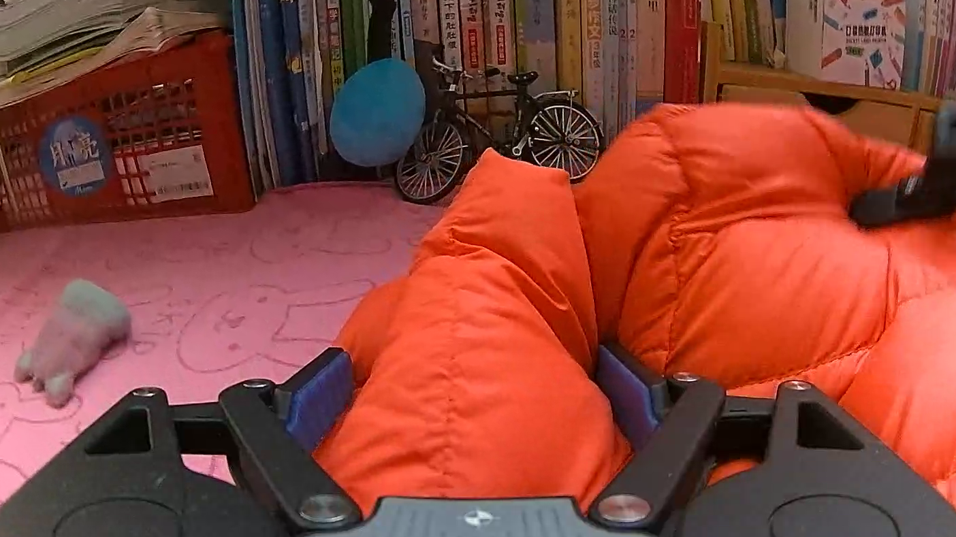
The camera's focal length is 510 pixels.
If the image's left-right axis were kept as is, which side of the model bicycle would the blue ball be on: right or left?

Left.

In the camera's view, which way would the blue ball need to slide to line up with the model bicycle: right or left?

Right.

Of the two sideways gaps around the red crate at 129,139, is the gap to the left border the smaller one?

Yes.

